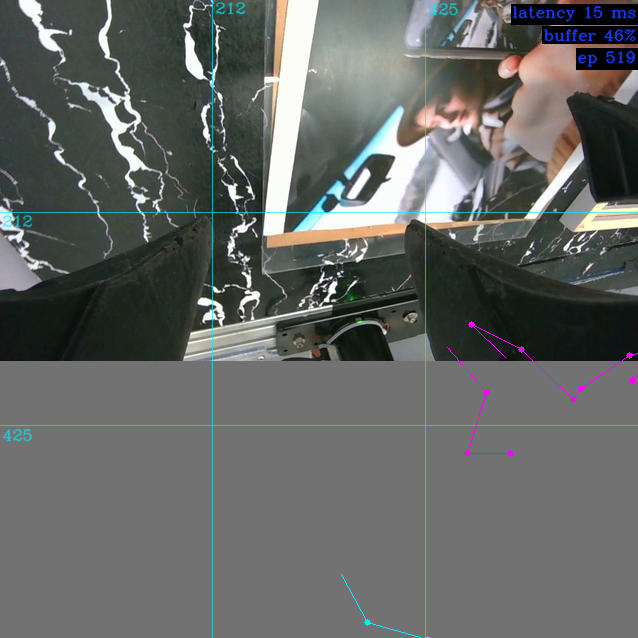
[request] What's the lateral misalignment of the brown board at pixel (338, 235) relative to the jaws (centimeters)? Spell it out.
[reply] three centimetres to the right
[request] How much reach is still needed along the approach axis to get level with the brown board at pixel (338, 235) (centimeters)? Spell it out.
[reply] seven centimetres
